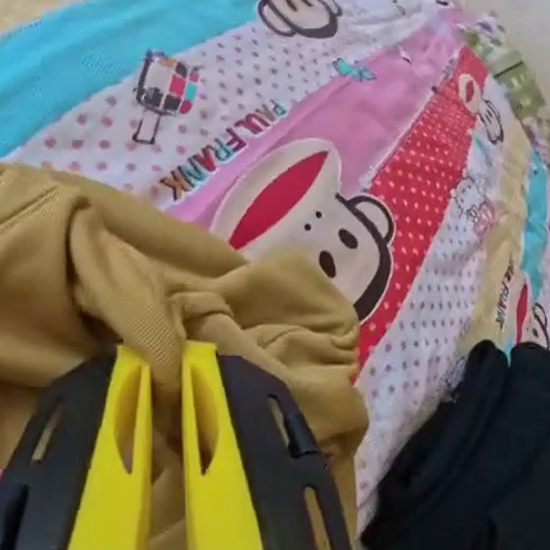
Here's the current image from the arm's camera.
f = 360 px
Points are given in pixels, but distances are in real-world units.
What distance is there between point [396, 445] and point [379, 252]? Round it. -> ~0.21 metres.
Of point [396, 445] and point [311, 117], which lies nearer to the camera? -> Point [396, 445].
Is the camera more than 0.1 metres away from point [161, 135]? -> Yes.
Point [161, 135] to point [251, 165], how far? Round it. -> ~0.09 metres.
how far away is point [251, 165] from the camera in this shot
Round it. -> ~0.36 metres.
